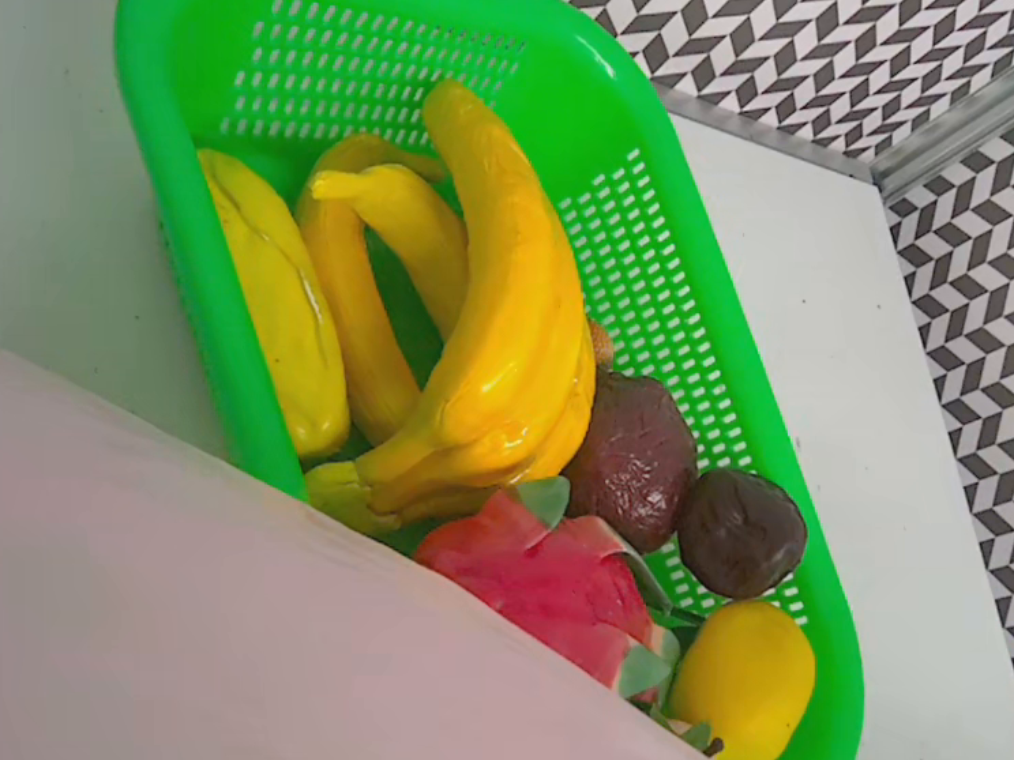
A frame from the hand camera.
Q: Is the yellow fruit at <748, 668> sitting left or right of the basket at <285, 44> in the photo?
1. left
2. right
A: 2.
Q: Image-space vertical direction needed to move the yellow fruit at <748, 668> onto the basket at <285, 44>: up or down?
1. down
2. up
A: 2.
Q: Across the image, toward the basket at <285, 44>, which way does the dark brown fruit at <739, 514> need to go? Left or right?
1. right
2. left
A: 2.
